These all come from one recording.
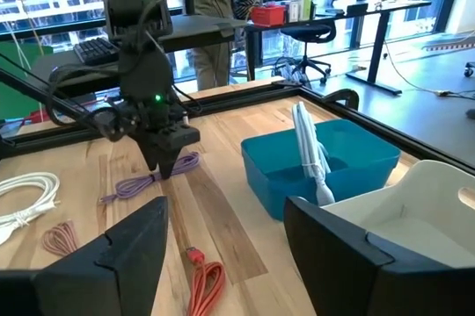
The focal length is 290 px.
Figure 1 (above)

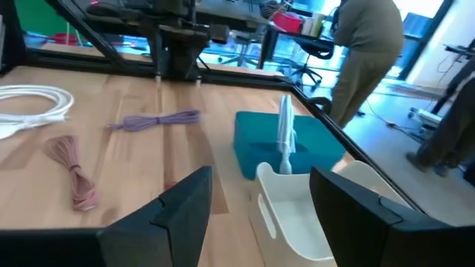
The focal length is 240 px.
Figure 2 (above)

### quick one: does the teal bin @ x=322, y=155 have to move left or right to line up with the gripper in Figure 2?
left

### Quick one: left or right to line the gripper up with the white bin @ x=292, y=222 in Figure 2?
right

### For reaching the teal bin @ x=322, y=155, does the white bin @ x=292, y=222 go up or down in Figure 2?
up

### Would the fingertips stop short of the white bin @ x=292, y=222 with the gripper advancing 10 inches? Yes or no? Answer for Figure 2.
no

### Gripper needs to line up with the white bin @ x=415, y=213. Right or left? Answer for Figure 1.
right

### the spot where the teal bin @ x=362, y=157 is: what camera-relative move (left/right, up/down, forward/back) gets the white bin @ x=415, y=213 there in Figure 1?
left 0.6 inches, up 2.7 inches, forward 3.5 inches

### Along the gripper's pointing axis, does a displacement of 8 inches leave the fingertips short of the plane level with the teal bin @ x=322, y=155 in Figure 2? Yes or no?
yes

